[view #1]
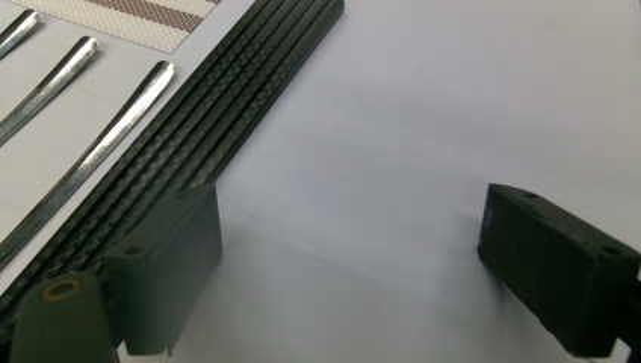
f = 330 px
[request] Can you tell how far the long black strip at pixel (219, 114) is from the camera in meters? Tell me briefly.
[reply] The depth is 0.121 m.
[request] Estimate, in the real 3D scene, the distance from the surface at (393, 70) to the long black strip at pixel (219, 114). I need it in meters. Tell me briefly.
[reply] About 0.072 m, straight-line.
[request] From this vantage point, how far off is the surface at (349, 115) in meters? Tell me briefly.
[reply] 0.125 m, roughly.
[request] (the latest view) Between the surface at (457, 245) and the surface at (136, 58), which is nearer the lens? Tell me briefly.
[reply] the surface at (457, 245)
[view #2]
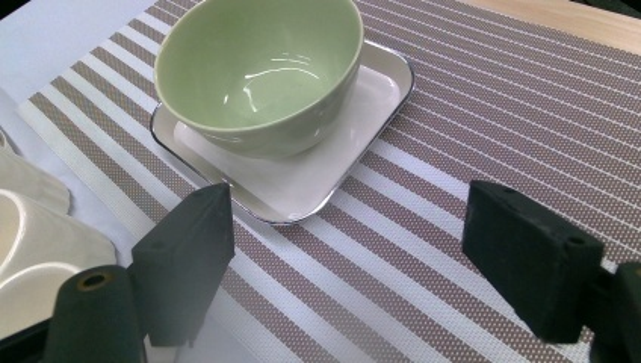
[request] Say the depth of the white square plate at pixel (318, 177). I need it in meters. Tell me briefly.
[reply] Estimated at 0.214 m.
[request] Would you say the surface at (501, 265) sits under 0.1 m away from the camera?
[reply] yes
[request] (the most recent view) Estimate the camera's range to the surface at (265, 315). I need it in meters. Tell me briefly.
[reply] Looks like 0.182 m.
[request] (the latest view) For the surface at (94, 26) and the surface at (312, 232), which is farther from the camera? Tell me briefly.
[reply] The surface at (94, 26) is further away.
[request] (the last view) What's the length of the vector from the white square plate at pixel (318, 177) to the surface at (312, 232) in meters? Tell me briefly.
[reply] It's about 0.036 m.
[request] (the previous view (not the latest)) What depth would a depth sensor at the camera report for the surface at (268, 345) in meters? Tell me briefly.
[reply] It's 0.089 m away.
